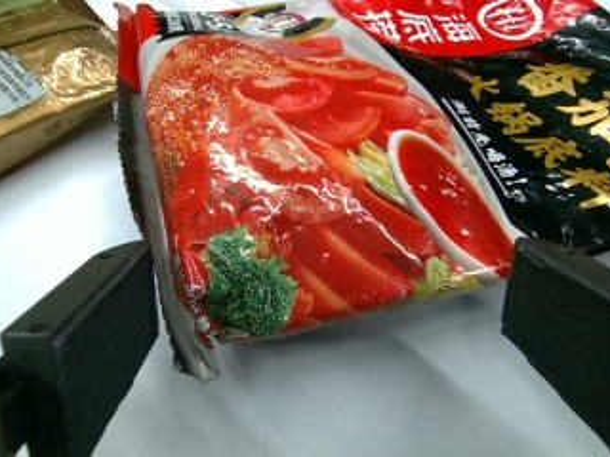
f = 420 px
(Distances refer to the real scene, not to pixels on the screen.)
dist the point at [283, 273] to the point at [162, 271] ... 28 mm.
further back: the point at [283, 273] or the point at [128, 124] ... The point at [128, 124].
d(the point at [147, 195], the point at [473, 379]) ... 106 mm.
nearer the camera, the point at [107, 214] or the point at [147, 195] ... The point at [147, 195].
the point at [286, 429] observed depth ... 109 mm.
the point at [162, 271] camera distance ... 96 mm.
